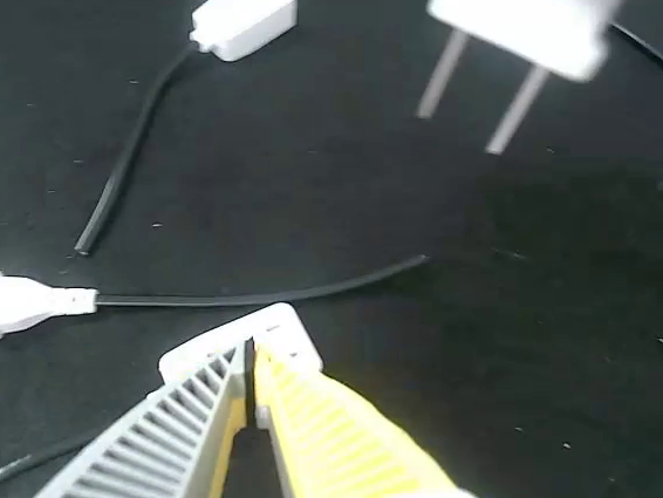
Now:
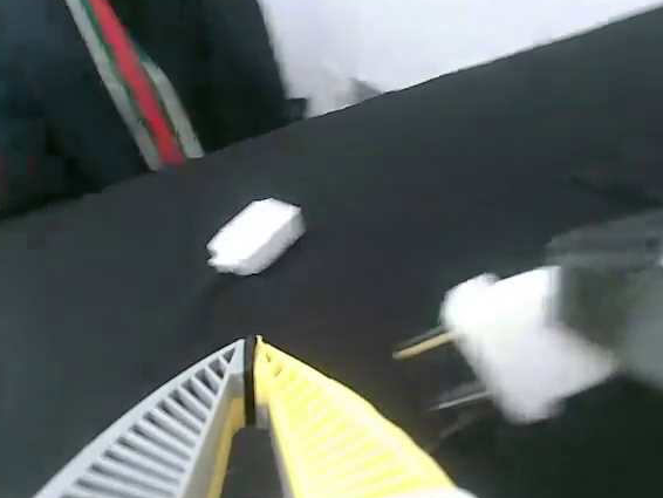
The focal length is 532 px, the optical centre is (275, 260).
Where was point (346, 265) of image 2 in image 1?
[336, 75]
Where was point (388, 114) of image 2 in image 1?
out of view
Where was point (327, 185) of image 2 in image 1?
out of view
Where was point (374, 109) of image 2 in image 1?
out of view
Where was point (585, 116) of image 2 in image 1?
out of view
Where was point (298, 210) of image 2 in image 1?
out of view
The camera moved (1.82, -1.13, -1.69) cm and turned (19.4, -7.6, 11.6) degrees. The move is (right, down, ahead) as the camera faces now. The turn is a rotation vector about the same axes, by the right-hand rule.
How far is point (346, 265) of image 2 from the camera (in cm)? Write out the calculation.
In image 1: (336, 75)
Lens distortion: small
With the camera's turn undone = (336, 75) rotated by (-19.4, 7.6, -11.6) degrees = (384, 244)
Shift in x = 384 - 346 = 38 px
Pixels from centre = 384 - 275 = 109 px
Depth = (focal length × move right - pixels from centre × move ahead) / shift = (532 × 1.82 - 109 × (-1.69)) / 38 = (968.24 - (-184.21)) / 38 = 1152.45 / 38 = 30.3 cm
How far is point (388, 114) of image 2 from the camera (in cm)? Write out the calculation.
In image 1: out of view, so can't triangulate
Estimated depth ≈ 42.9 cm
